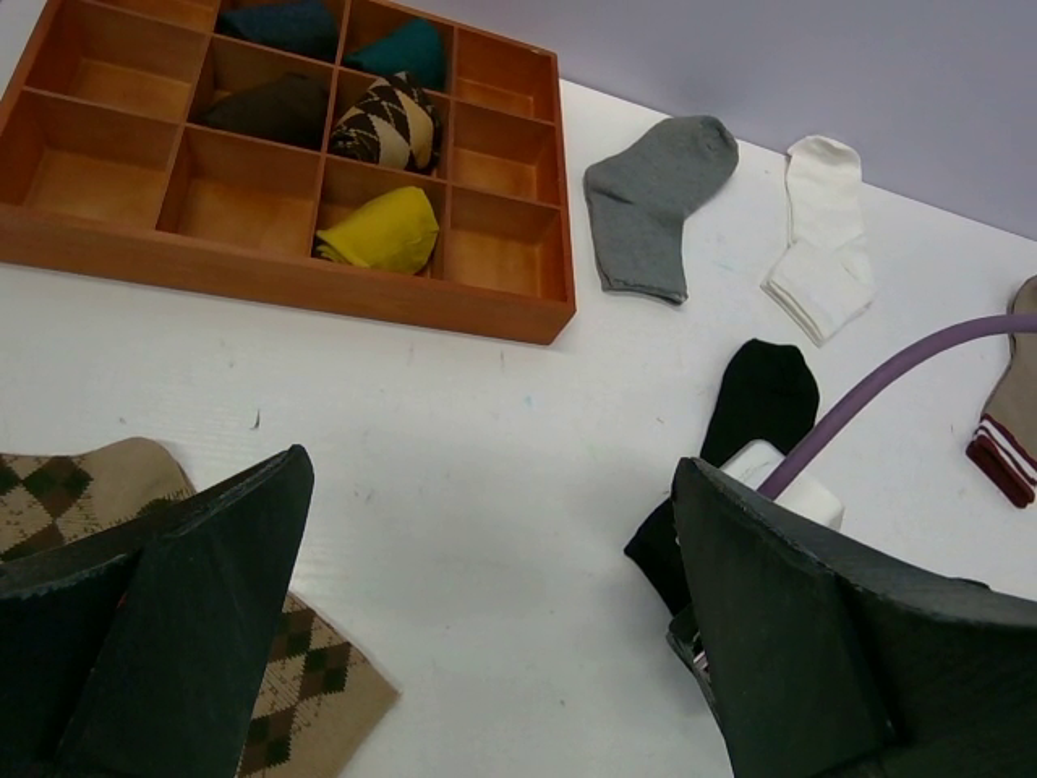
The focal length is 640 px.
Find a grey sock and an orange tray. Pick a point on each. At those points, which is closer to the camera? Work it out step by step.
Grey sock: pixel (657, 195), depth ≈ 56.4 cm
Orange tray: pixel (535, 308), depth ≈ 41.8 cm
Comparison: 41.8 < 56.4
Closer to the camera: orange tray
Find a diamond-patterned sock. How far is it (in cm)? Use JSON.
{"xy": [65, 487], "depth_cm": 31.9}
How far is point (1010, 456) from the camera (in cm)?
58.0
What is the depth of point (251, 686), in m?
0.119
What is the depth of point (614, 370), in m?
0.477
